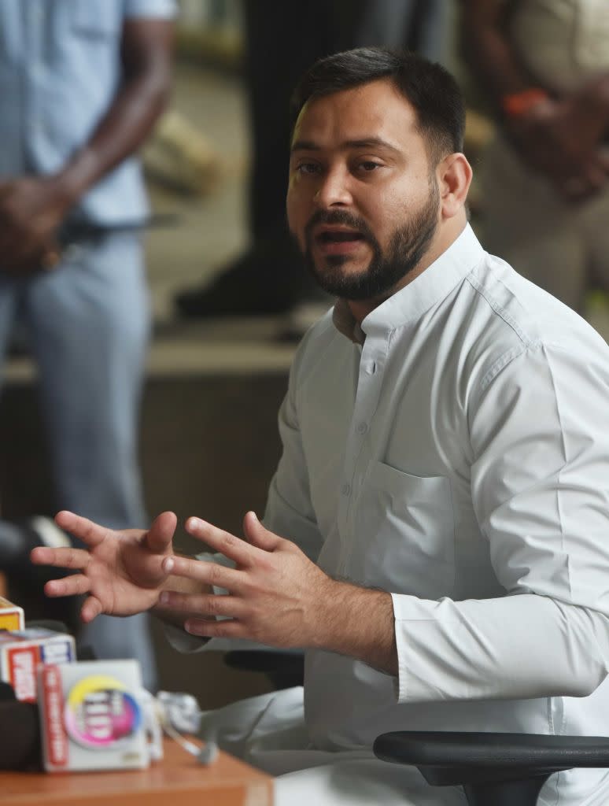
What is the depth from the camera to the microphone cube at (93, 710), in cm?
401.2
